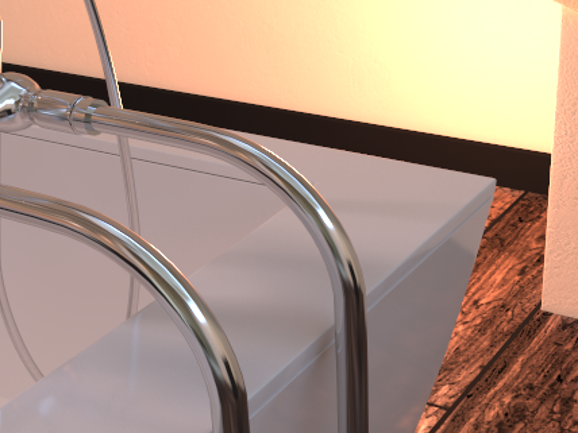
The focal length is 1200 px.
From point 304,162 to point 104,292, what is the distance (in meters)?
0.32

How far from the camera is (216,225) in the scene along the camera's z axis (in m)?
1.24

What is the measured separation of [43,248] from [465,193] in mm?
531

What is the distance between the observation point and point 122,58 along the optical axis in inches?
128

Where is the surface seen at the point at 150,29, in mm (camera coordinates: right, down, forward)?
(-370, -502, 3162)

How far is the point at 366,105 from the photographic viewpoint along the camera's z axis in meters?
2.92

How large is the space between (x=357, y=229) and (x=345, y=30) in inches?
73.2

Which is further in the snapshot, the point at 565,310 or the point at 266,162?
the point at 565,310

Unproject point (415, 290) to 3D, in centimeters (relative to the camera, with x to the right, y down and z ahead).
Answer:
(11, 6, 106)

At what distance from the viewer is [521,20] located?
2.62 meters

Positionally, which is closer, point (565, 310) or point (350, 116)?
point (565, 310)

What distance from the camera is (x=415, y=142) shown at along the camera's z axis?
286 centimetres

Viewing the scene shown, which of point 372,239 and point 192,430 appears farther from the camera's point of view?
point 372,239

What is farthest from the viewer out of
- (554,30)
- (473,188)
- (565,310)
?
(554,30)

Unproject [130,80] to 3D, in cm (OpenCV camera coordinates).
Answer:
(-44, -38, 328)

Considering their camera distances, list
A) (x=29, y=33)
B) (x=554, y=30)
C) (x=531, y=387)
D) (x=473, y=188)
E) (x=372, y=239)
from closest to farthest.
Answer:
(x=372, y=239), (x=473, y=188), (x=531, y=387), (x=554, y=30), (x=29, y=33)

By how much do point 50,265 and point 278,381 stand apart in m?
0.61

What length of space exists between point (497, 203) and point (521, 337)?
0.59m

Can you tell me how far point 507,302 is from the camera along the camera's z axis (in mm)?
2296

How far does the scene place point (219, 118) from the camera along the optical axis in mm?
3138

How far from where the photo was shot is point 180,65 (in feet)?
10.4

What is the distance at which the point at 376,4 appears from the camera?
9.13 ft

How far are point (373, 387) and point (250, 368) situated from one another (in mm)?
249
